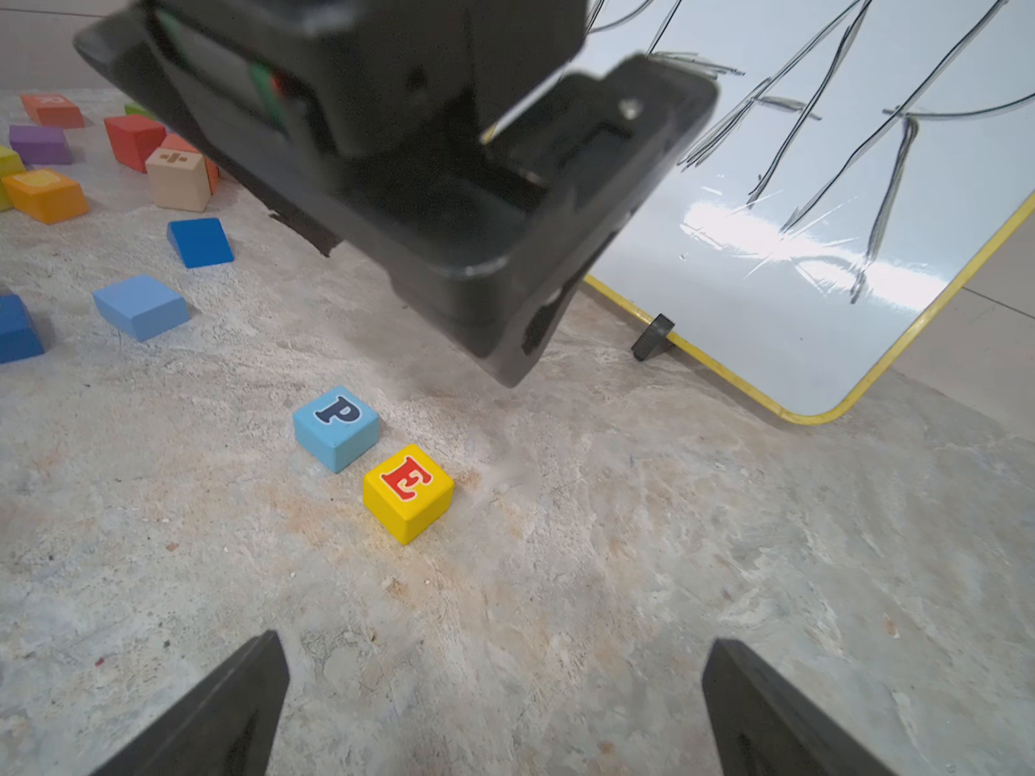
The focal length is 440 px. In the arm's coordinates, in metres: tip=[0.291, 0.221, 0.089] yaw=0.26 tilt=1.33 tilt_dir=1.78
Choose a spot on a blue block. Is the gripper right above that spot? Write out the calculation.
Blue block: pixel (335, 422)
Going straight down, the gripper lands at: (446, 763)
Gap right in the picture ≈ -0.066 m
Gap up in the picture ≈ 0.114 m
Picture right, in the arm's axes = (cos(yaw), sin(yaw)) = (cos(0.26), sin(0.26)) = (0.966, 0.257)
Picture up, in the arm's axes = (-sin(yaw), cos(yaw)) = (-0.257, 0.966)
Move = gap right · picture right + gap up · picture up = -0.066 · (0.966, 0.257) + 0.114 · (-0.257, 0.966) = (-0.093, 0.093) m
Goal = tip + move = (0.291, 0.221) + (-0.093, 0.093) = (0.198, 0.314) m
Distance to move = √((-0.093)² + 0.093²) = 0.132 m
Lined up (within 0.02 m)? 0.132 ≥ 0.02, so no
